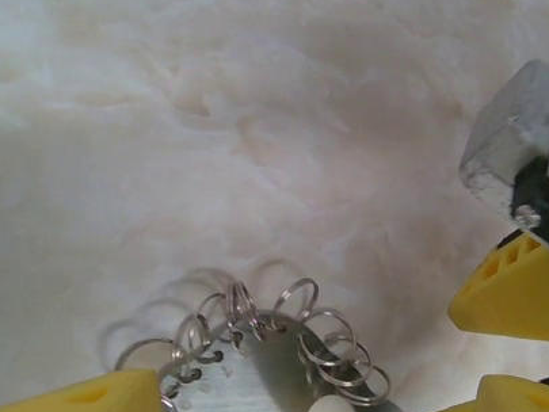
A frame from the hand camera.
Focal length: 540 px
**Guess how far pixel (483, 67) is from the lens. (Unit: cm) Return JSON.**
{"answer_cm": 31.8}

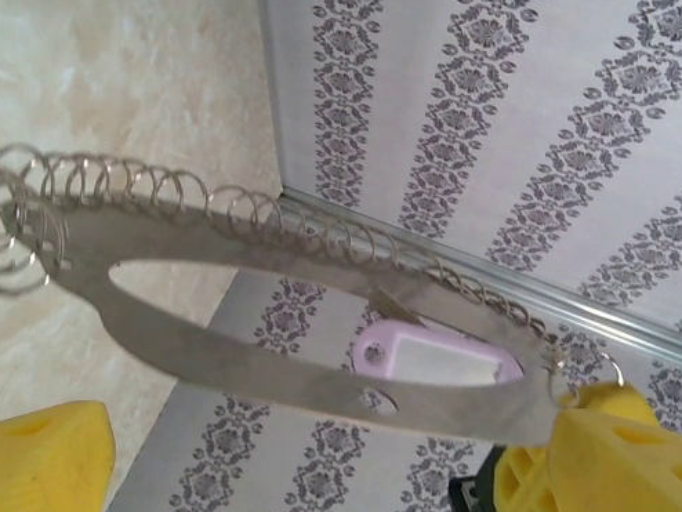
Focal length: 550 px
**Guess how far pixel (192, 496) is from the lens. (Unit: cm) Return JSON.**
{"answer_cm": 69.5}

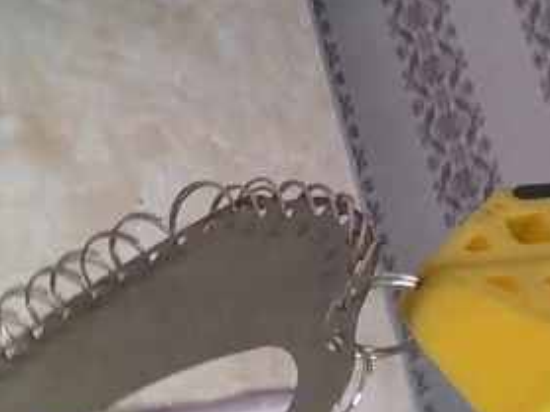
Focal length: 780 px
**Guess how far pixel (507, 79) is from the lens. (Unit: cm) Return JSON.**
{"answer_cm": 73.0}

